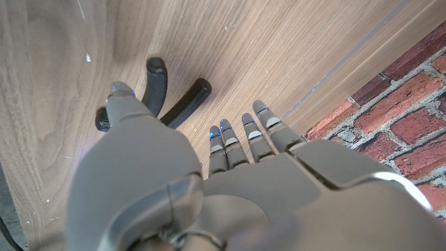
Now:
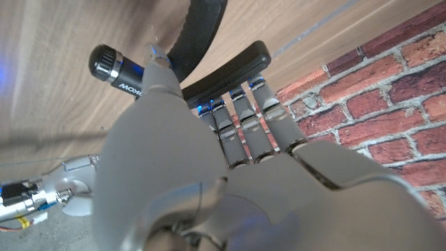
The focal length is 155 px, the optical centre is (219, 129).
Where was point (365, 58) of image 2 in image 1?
[392, 81]
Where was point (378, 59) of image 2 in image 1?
[409, 79]
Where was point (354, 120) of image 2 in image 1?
[409, 146]
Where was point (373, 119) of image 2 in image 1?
[435, 141]
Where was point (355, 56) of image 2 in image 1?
[381, 82]
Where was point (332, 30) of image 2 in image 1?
[343, 73]
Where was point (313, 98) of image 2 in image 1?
[349, 131]
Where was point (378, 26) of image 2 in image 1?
[392, 53]
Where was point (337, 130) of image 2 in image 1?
[392, 160]
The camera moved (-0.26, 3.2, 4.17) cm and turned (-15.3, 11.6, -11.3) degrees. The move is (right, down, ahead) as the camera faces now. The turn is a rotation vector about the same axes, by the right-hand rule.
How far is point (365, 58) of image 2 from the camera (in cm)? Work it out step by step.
In image 1: (392, 81)
Lens distortion: small, but non-square pixels can throw off triangulation
Depth by eye: about 46.2 cm
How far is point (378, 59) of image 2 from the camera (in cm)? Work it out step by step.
In image 1: (409, 79)
Lens distortion: small, but non-square pixels can throw off triangulation
Depth by eye: about 44.5 cm
